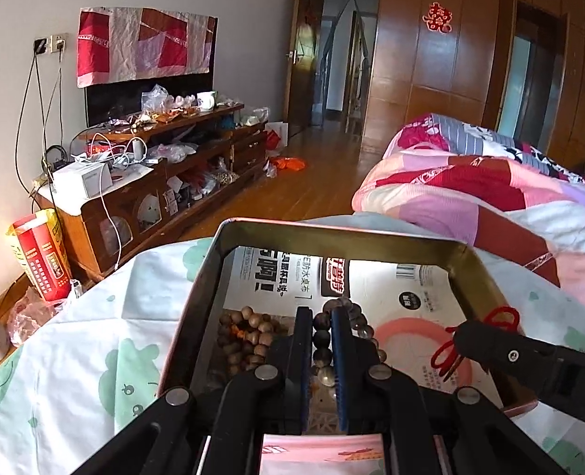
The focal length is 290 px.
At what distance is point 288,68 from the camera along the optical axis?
270.6cm

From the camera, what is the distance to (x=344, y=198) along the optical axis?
1.879m

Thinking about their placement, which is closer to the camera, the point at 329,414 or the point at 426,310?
the point at 329,414

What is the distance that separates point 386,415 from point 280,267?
0.168 meters

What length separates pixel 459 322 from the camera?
189 mm

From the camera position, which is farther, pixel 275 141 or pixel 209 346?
pixel 275 141

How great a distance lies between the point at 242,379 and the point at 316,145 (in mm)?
3044

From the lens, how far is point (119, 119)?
1.074 meters

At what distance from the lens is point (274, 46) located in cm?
234.7

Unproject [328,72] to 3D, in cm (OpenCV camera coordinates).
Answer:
(45.0, -230.0, 351.5)

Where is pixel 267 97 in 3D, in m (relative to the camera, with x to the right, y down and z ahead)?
(-0.263, -1.354, 2.561)

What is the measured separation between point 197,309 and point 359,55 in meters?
4.059

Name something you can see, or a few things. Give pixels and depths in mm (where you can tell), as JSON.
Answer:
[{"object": "cluttered wooden TV cabinet", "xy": [166, 170], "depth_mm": 1134}, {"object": "patchwork quilt", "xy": [527, 210], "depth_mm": 502}, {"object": "open metal tin", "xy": [340, 232], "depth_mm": 214}, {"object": "brown wooden bead bracelet", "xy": [245, 336]}, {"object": "red cord", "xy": [500, 317]}]

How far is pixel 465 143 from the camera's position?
98.7 cm

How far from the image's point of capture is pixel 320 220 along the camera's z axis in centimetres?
30.5

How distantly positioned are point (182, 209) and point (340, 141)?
236.9 cm

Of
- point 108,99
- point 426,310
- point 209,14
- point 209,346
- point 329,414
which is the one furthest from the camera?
point 209,14

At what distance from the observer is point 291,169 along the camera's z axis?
2259 millimetres
